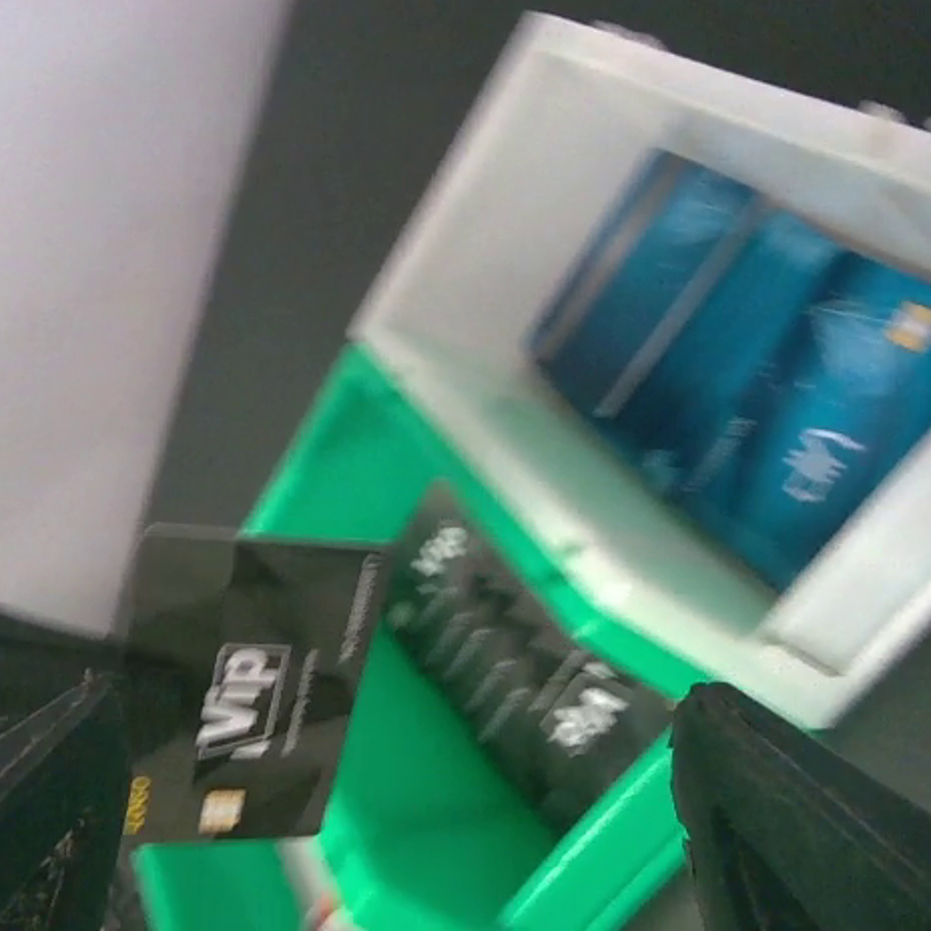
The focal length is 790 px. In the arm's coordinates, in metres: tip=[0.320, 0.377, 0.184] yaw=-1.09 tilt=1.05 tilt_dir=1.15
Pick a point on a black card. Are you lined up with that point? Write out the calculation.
Black card: pixel (261, 621)
Where the gripper would land if lowered vertically: (837, 707)
Offset right in the picture ≈ -0.070 m
Offset up in the picture ≈ 0.020 m
Picture right, in the arm's axes = (cos(yaw), sin(yaw)) = (cos(-1.09), sin(-1.09)) = (0.462, -0.887)
Picture up, in the arm's axes = (-sin(yaw), cos(yaw)) = (0.887, 0.462)
Move = offset right × picture right + offset up × picture up = -0.070 × (0.462, -0.887) + 0.020 × (0.887, 0.462) = (-0.015, 0.071) m
New position = tip + move = (0.320, 0.377) + (-0.015, 0.071) = (0.305, 0.448) m
Distance to move = √((-0.015)² + 0.071²) = 0.073 m
Lined up (within 0.02 m)? 0.073 ≥ 0.02, so no
